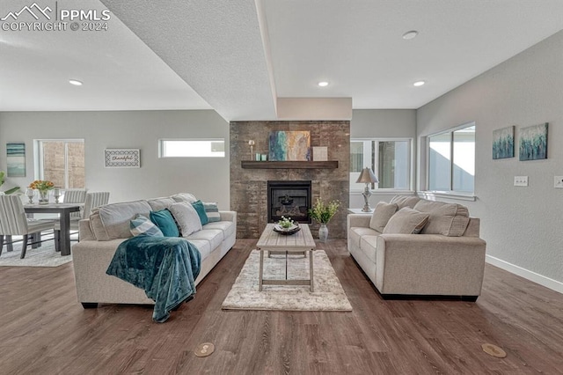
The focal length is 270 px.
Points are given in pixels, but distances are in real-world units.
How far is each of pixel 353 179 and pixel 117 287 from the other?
506 centimetres

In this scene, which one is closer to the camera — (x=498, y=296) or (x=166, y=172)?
(x=498, y=296)

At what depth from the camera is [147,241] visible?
245 cm

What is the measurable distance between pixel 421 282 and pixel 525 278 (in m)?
1.70

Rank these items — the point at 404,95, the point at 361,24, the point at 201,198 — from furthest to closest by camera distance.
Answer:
1. the point at 201,198
2. the point at 404,95
3. the point at 361,24

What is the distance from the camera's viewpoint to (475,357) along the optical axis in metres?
1.79

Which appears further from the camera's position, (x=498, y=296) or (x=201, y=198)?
(x=201, y=198)

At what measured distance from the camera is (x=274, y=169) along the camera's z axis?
18.1 ft

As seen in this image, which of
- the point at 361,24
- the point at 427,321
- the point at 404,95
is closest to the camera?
the point at 427,321

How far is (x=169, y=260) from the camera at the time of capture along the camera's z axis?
230cm

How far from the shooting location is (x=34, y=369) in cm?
169

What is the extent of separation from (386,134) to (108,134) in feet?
21.1

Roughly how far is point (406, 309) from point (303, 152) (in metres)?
3.56

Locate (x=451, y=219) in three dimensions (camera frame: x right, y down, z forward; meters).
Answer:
(1.70, 0.32, 2.70)

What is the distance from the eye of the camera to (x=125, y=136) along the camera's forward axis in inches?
247

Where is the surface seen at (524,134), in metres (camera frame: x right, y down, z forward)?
(2.96, -0.65, 3.28)

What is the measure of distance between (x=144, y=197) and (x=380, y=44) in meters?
5.71

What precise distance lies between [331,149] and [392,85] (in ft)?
5.18

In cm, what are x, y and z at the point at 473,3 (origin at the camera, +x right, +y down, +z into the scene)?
(169, -161, 237)

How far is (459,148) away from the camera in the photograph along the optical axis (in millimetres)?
4832

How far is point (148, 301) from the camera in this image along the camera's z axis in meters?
2.46

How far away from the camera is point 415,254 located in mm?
2592

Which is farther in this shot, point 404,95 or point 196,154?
point 196,154
